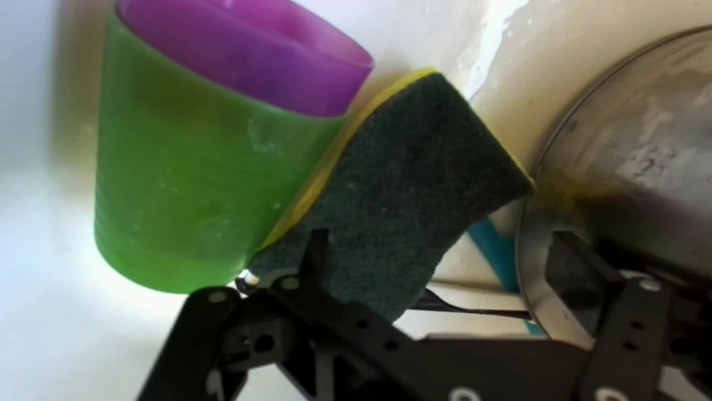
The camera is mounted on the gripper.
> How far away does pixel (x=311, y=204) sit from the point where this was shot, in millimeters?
164 mm
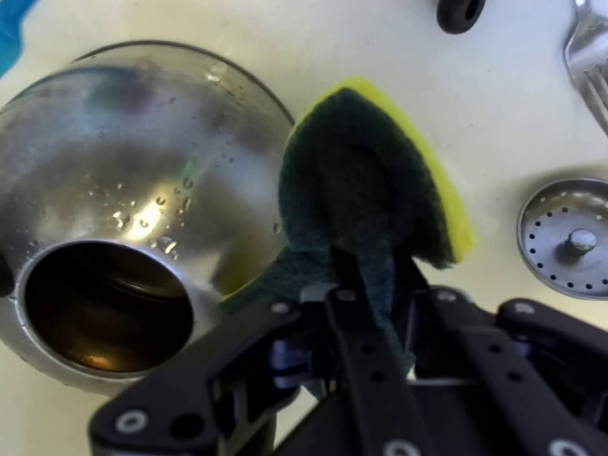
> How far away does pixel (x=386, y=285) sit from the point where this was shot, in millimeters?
143 mm
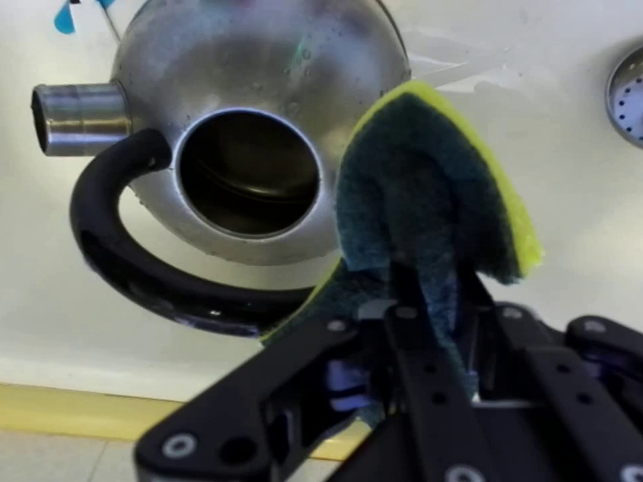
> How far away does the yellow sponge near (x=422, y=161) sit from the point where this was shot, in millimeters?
146 mm
